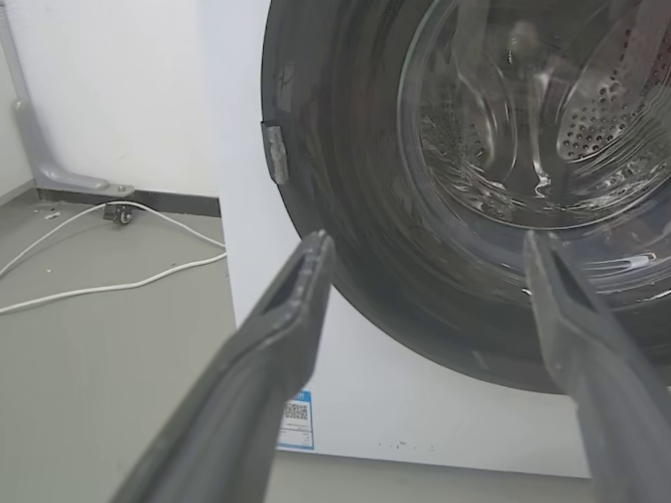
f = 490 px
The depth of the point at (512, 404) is 21.5 inches.
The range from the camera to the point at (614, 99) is 14.9 inches.
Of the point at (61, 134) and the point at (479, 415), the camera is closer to the point at (479, 415).
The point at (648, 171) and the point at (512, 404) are 11.9 inches apart.
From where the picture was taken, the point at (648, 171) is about 15.9 inches away.
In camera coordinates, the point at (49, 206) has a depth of 53.5 inches.
